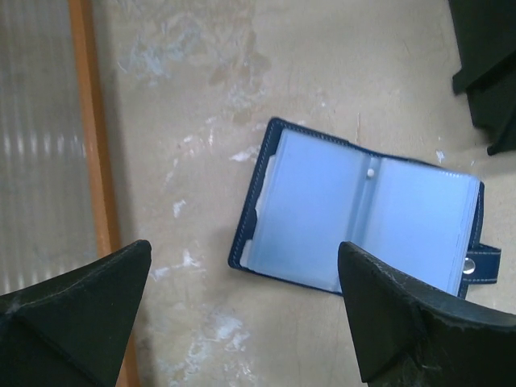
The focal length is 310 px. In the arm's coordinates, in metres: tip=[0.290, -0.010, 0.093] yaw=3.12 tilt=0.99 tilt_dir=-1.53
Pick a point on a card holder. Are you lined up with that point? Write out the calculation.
Card holder: pixel (355, 177)
Spot straight below the gripper: (256, 248)
Offset right in the image ≈ 0.067 m
Offset up in the image ≈ 0.047 m
Image right, in the arm's axes = (cos(yaw), sin(yaw)) = (cos(3.12), sin(3.12)) = (-1.000, 0.022)
Image up, in the arm's axes = (-sin(yaw), cos(yaw)) = (-0.022, -1.000)
Move = offset right × image right + offset up × image up = 0.067 × (-1.000, 0.022) + 0.047 × (-0.022, -1.000) = (-0.068, -0.046) m
Target = tip + move = (0.290, -0.010) + (-0.068, -0.046) = (0.222, -0.056) m
Distance to move = √((-0.068)² + (-0.046)²) = 0.082 m
Lined up (within 0.02 m)? 0.082 ≥ 0.02, so no
